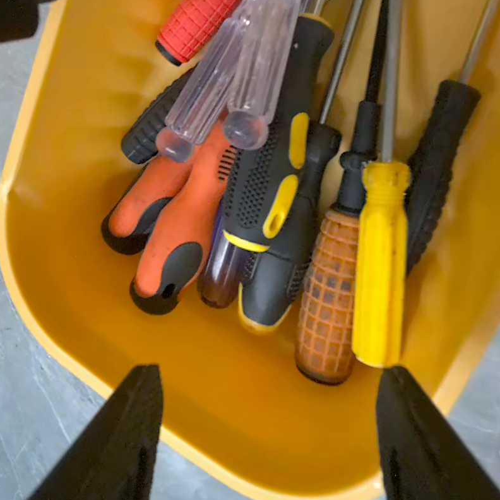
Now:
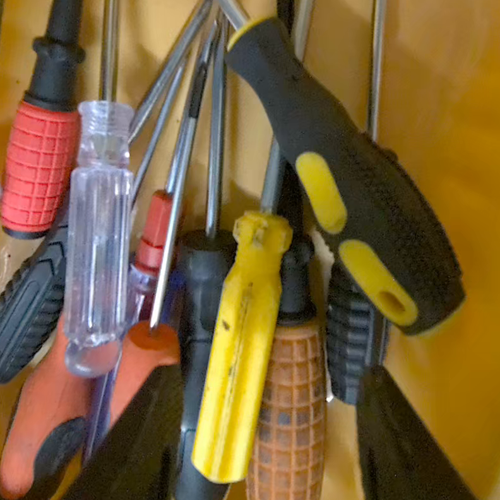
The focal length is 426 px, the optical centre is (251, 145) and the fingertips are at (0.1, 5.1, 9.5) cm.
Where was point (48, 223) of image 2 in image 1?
[189, 58]
